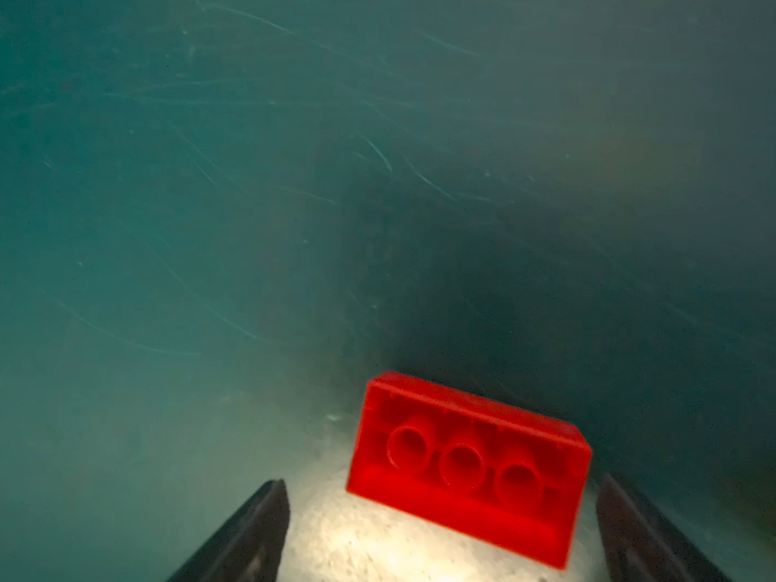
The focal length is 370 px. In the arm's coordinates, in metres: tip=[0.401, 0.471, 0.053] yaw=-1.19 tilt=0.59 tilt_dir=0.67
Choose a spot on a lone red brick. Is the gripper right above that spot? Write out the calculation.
Lone red brick: pixel (469, 469)
Where the gripper would land: (431, 482)
Gap right in the image ~ 0.011 m
Gap up in the image ~ 0.004 m
Image right, in the arm's axes = (cos(yaw), sin(yaw)) = (cos(-1.19), sin(-1.19)) = (0.372, -0.928)
Image up, in the arm's axes = (-sin(yaw), cos(yaw)) = (0.928, 0.372)
Move = gap right * image right + gap up * image up = 0.011 * (0.372, -0.928) + 0.004 * (0.928, 0.372) = (0.008, -0.009) m
New position = tip + move = (0.401, 0.471) + (0.008, -0.009) = (0.409, 0.462) m
Distance to move = sqrt(0.008**2 + (-0.009)**2) = 0.012 m
Lined up (within 0.02 m)? 0.012 < 0.02, so yes
